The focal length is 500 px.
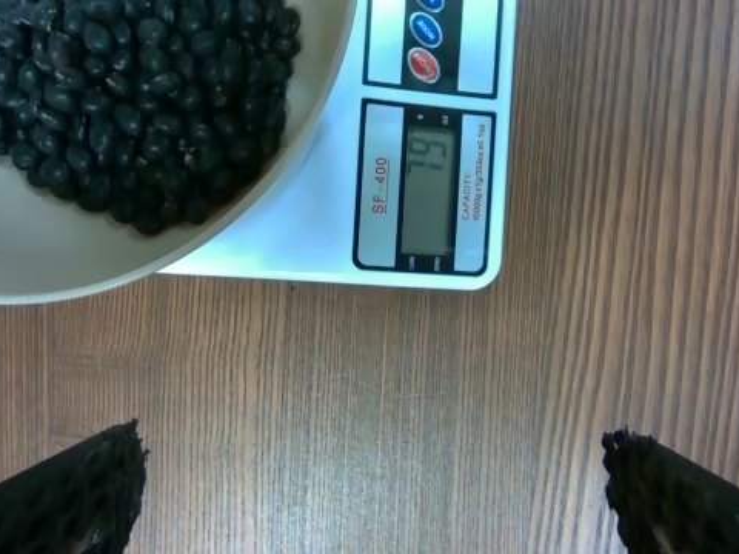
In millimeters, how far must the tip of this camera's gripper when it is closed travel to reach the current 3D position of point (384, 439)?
134

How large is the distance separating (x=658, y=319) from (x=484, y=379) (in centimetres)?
8.4

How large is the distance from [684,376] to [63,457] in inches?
9.40

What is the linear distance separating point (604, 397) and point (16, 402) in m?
0.262

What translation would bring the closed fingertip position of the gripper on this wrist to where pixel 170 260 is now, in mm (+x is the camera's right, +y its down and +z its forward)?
(-50, -38, 24)

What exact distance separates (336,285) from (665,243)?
149mm

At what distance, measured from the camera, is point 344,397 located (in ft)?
0.730

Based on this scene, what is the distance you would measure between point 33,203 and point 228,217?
10.3cm

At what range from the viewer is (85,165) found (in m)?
0.170

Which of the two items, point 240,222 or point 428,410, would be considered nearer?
point 240,222

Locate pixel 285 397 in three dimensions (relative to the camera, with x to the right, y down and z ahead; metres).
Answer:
(-0.037, 0.054, 0.223)

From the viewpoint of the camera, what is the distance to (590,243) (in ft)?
0.719

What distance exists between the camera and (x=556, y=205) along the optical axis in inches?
8.62

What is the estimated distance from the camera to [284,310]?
0.221 m

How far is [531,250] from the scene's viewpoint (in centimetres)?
22.0

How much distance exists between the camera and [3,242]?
0.158m

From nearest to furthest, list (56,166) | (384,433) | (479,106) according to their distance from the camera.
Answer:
(56,166) < (479,106) < (384,433)

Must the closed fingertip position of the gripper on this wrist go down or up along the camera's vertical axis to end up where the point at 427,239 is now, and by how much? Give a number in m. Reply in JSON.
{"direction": "up", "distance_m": 0.049}

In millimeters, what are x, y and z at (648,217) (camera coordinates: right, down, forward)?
(125, -27, 218)

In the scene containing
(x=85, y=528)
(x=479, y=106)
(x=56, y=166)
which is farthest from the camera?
(x=479, y=106)

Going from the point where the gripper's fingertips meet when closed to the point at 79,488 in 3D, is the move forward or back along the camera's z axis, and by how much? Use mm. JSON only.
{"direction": "back", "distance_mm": 17}

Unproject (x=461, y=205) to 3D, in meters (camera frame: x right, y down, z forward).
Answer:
(0.038, -0.029, 0.203)

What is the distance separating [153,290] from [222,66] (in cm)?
10.4

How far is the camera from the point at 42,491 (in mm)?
70

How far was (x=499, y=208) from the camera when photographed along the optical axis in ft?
0.673

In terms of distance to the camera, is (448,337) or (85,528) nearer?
(85,528)
